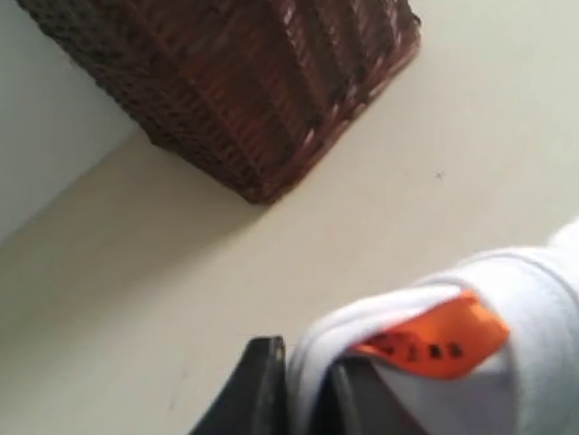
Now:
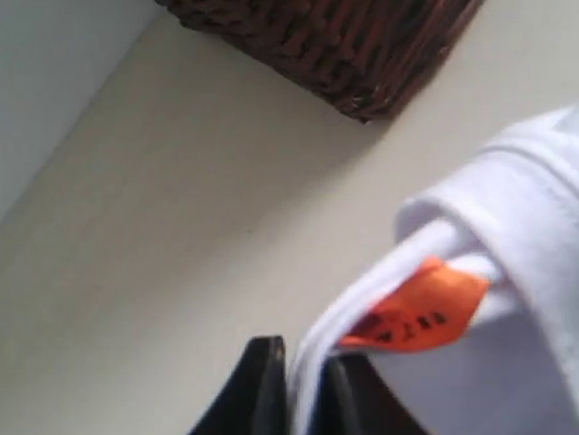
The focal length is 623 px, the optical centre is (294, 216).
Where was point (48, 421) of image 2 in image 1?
[16, 383]
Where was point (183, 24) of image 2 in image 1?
[151, 141]
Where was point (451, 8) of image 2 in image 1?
[307, 149]
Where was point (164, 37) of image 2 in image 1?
[133, 147]
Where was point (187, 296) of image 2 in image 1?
[132, 301]
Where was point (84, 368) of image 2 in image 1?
[49, 348]
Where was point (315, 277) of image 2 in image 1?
[218, 288]
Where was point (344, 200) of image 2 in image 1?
[240, 246]
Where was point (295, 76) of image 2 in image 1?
[219, 175]
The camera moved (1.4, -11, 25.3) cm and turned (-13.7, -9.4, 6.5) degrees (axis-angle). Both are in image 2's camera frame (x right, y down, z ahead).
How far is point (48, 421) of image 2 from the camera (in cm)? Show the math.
Match in image 1: (16, 383)
Lens distortion: small
With the camera's turn undone = (16, 383) rotated by (13.7, 9.4, -6.5) degrees = (150, 247)
Disparity in y = 247 - 421 = -174 px
Pixels from centre = 247 - 216 = 31 px
Depth = (focal length * move down - pixels from centre * move ahead) / disparity = (623 * (-11) - 31 * 25.3) / (-174) = (-6853 - 784.3) / (-174) = -7637.3 / (-174) = 43.9 cm
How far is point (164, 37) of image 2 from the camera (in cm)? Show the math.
Match in image 1: (133, 147)
Lens distortion: small
With the camera's turn undone = (133, 147) rotated by (13.7, 9.4, -6.5) degrees = (218, 7)
Disparity in x = 218 - 164 = 54 px
Pixels from centre = 218 - 294 = -76 px
Depth = (focal length * move right - pixels from centre * move ahead) / disparity = (623 * 1.4 - (-76) * 25.3) / 54 = (872.2 - (-1922.8)) / 54 = 2795 / 54 = 51.8 cm
